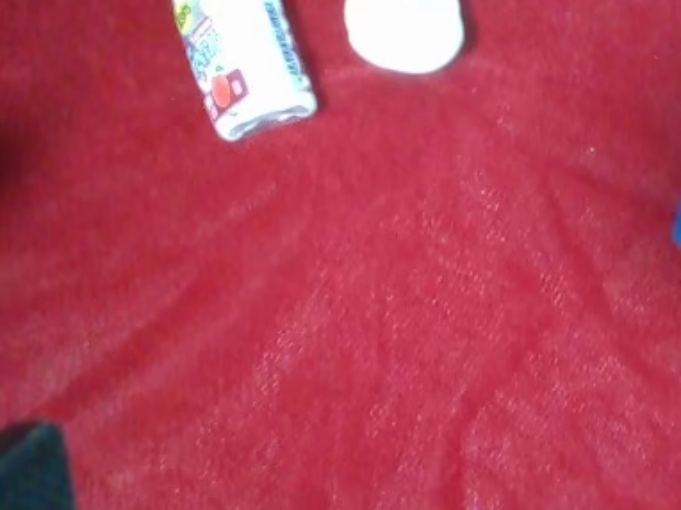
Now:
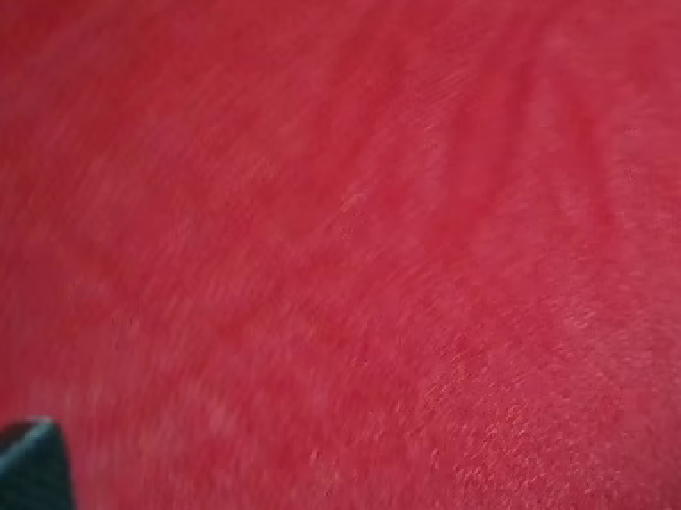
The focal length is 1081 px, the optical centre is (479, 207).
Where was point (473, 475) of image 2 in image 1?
out of view
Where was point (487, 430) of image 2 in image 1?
out of view
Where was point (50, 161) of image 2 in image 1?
out of view
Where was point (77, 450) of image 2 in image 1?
out of view
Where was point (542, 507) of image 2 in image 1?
out of view
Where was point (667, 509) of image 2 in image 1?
out of view
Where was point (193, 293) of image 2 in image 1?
out of view
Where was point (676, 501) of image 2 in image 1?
out of view
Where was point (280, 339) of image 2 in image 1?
out of view
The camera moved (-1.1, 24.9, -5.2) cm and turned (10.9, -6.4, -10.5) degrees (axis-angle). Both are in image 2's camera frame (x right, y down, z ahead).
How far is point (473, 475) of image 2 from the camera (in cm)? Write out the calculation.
Same point in image 1: out of view, so can't triangulate
Depth ≈ 41.7 cm
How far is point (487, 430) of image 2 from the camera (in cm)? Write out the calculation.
Same point in image 1: out of view, so can't triangulate
Depth ≈ 42.2 cm
